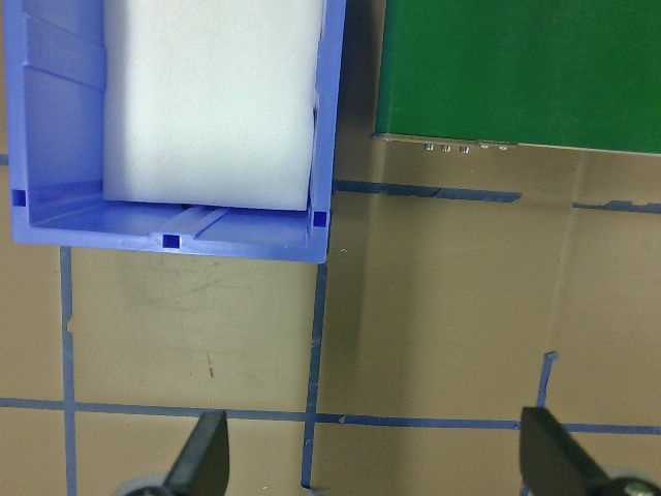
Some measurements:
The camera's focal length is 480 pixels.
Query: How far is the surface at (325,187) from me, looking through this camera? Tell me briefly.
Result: About 310 mm from the camera.
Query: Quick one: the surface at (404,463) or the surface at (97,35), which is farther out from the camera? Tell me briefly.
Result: Looks like the surface at (404,463).
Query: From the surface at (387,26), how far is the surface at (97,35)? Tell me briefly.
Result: ~225 mm
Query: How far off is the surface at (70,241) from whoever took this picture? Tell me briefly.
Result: About 312 mm from the camera.
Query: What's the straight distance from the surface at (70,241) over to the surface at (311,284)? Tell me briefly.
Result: Just about 217 mm.
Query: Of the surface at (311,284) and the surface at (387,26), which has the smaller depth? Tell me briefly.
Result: The surface at (387,26) is closest.
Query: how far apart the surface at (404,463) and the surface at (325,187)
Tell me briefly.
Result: They're about 341 mm apart.
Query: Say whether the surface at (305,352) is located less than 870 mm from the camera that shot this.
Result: Yes
